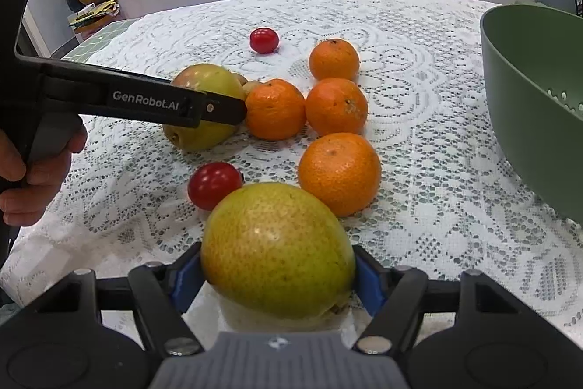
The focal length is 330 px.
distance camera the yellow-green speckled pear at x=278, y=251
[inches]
It's 4 inches away.

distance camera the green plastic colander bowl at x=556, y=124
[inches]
It's 4 inches away.

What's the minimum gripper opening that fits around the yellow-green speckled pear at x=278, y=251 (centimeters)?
6 centimeters, roughly.

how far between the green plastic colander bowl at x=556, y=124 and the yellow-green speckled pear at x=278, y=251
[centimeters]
They're about 13 centimeters apart.

